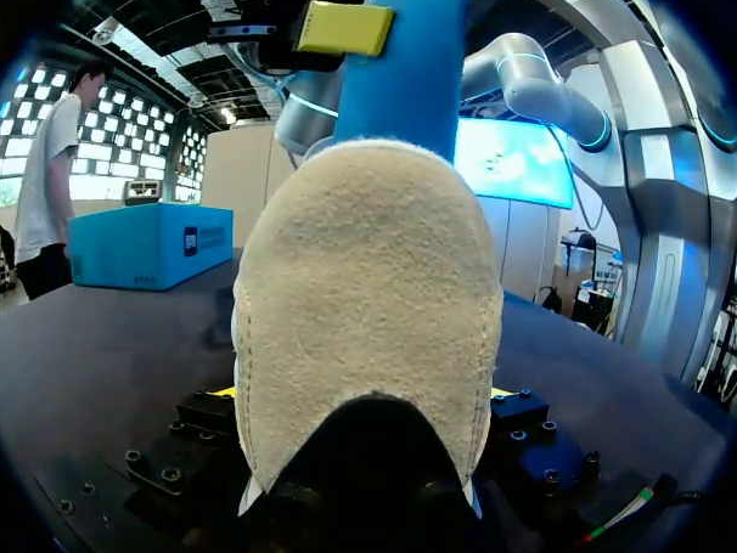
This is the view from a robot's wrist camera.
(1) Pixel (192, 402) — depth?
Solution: 6.3 cm
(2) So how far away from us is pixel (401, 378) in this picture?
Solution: 4.5 cm
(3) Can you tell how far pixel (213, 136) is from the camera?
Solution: 211.0 cm
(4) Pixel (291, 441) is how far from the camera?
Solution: 4.2 cm
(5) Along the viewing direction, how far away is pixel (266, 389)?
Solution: 4.5 cm
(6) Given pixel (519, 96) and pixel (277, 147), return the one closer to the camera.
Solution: Pixel (519, 96)
